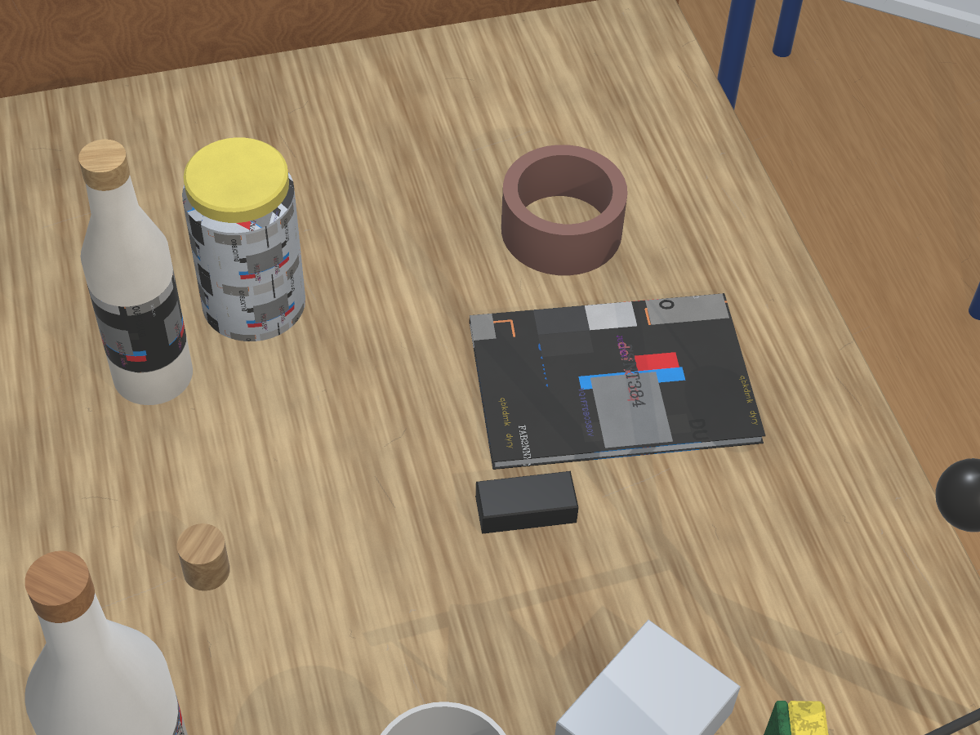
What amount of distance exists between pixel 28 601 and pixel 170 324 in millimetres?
215

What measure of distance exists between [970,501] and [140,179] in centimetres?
74.5

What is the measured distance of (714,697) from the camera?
3.358 feet

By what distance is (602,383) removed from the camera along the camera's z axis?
1.211m

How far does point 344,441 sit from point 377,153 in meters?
0.299

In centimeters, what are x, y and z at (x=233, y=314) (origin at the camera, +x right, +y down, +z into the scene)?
(-19.3, -4.0, 120.9)

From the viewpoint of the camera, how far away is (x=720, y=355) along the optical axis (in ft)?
4.036

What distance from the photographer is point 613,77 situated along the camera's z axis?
1433 mm

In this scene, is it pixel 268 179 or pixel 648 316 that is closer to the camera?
pixel 268 179

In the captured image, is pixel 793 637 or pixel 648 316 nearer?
pixel 793 637

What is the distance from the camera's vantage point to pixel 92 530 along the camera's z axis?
3.720ft

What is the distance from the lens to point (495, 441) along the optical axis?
1176 mm

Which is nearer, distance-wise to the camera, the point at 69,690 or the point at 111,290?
the point at 69,690

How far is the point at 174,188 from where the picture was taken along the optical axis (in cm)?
133.7

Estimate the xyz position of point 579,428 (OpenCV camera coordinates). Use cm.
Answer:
(6.6, 4.5, 118.5)

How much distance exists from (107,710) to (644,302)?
1.918ft

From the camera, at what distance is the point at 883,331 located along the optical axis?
2.065m
